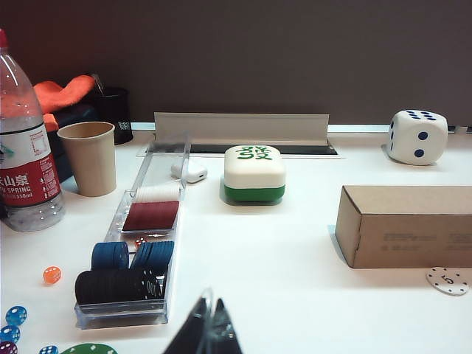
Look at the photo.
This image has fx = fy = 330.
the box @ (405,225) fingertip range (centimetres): 29.7
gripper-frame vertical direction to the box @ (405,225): down
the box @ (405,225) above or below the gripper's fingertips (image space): above
